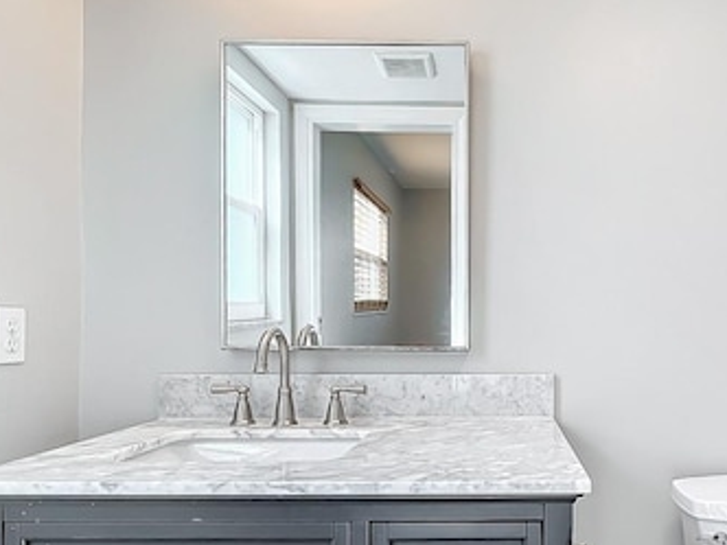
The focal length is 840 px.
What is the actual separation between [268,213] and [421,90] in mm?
453

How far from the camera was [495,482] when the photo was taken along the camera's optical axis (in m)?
1.23

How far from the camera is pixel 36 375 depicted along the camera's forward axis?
1.90m

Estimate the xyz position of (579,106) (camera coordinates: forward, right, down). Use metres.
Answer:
(1.94, 0.50, -0.39)

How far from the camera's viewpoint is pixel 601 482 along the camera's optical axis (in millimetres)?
1869

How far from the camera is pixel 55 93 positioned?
6.63 ft

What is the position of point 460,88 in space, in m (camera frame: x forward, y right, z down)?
(1.95, 0.23, -0.42)

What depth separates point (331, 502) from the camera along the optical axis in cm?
128

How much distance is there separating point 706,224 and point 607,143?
0.30 m

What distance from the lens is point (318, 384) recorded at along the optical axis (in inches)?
78.2

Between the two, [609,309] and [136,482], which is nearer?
[136,482]

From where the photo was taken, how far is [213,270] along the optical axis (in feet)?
6.75

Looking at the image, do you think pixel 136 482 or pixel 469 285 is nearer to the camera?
pixel 136 482

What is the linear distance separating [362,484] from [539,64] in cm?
115

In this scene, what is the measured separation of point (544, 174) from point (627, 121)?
0.23 meters

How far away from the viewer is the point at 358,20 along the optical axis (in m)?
2.03

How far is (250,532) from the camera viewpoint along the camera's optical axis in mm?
1294

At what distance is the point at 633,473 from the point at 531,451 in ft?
1.75

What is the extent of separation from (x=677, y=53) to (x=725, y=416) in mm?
857

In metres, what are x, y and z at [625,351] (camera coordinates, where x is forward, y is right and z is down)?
(1.88, 0.61, 0.18)

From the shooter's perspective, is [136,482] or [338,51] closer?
[136,482]
